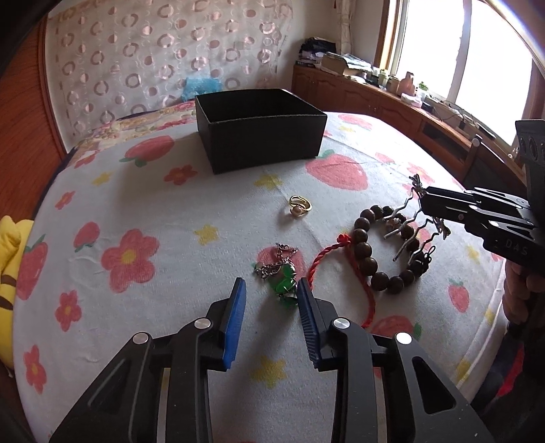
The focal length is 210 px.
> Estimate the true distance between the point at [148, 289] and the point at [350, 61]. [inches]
Roughly 75 inches
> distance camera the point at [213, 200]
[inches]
Roughly 7 inches
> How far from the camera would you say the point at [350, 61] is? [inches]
Roughly 47 inches
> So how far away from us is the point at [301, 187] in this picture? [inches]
Roughly 8 inches
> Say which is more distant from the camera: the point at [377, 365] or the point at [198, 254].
The point at [198, 254]
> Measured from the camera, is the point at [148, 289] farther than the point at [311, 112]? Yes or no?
No
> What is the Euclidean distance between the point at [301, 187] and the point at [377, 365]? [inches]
Roughly 7 inches
